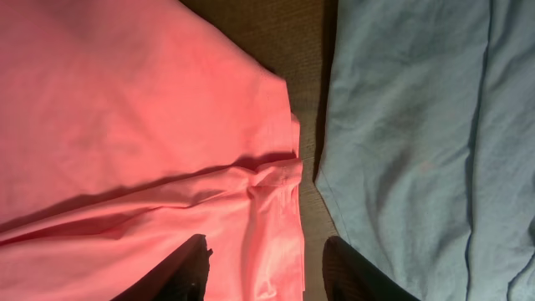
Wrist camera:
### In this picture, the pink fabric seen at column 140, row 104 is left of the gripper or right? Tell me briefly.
Left, no doubt.

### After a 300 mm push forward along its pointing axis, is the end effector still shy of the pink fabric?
no

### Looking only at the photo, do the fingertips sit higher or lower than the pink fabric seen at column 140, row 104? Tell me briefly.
The fingertips are lower in the photo.

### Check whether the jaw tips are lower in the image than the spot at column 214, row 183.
Yes.

